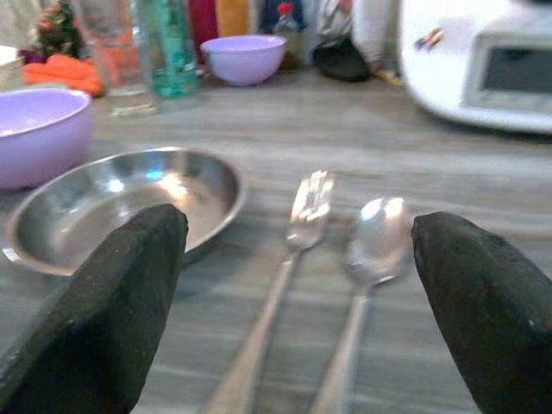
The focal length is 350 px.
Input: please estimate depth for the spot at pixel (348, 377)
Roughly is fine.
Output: approximately 0.16 m
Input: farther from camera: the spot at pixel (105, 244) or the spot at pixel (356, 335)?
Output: the spot at pixel (356, 335)
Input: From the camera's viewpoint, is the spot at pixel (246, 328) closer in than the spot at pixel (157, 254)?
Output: no
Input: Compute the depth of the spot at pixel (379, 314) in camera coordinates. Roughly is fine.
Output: approximately 0.18 m
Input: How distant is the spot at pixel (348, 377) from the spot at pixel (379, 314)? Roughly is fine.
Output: approximately 0.04 m
